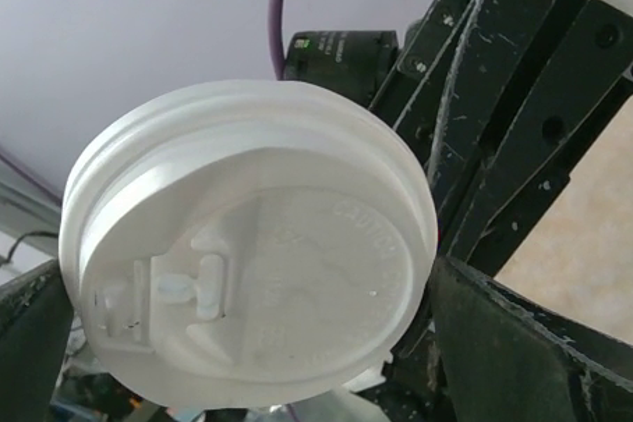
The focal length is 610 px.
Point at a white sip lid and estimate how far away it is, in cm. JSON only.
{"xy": [248, 233], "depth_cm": 13.0}
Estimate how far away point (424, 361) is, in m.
0.545
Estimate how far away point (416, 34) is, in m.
0.212
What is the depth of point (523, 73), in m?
0.189
